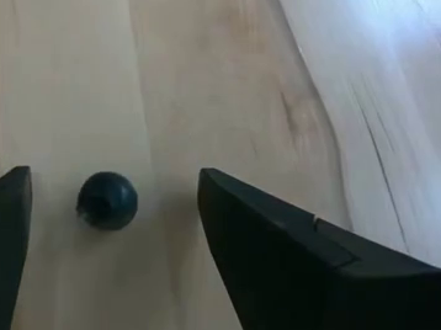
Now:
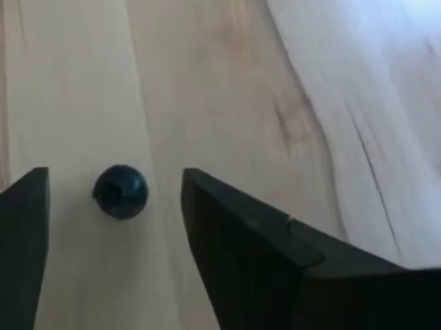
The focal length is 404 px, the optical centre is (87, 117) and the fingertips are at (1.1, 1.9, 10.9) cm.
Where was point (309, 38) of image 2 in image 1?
[318, 25]
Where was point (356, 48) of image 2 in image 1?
[367, 39]
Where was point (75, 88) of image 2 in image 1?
[70, 75]
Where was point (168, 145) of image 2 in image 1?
[168, 140]
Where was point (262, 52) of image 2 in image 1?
[268, 37]
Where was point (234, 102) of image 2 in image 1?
[238, 91]
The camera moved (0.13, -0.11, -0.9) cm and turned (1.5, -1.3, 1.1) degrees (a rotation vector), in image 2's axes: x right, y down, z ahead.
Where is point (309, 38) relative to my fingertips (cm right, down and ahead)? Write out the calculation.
In image 1: (318, 25)
Lens distortion: small
With the camera's turn undone = (318, 25) rotated by (-1.5, 1.3, -1.1) degrees = (327, 30)
Shift in x = 327 - 309 = 18 px
Pixels from centre = 327 - 87 = 240 px
Depth = (focal length · move right - pixels from centre · move ahead) / shift = (404 · 0.13 - 240 · (-0.9)) / 18 = (52.52 - (-216)) / 18 = 268.52 / 18 = 14.9 cm
Right of the camera = (x - centre x) · depth / focal length = (309 - 87) · 14.9 / 404 = 8.2 cm
Down from the camera = (y - centre y) · depth / focal length = (38 - 117) · 14.9 / 404 = -2.9 cm
From the fingertips = (right, down, depth) - fingertips = (8.2, -2.9, 14.9) - (1.1, 1.9, 10.9) = (7.1, -4.8, 4.0) cm
Between the fingers? no
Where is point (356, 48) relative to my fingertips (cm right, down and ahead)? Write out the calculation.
In image 1: (367, 39)
Lens distortion: small
With the camera's turn undone = (367, 39) rotated by (-1.5, 1.3, -1.1) degrees = (378, 43)
Shift in x = 378 - 356 = 22 px
Pixels from centre = 378 - 87 = 291 px
Depth = (focal length · move right - pixels from centre · move ahead) / shift = (404 · 0.13 - 291 · (-0.9)) / 22 = (52.52 - (-261.9)) / 22 = 314.42 / 22 = 14.3 cm
Right of the camera ≈ 9.7 cm
Down from the camera ≈ -2.5 cm
From the fingertips = (right, down, depth) - fingertips = (9.7, -2.5, 14.3) - (1.1, 1.9, 10.9) = (8.6, -4.4, 3.4) cm
Between the fingers? no
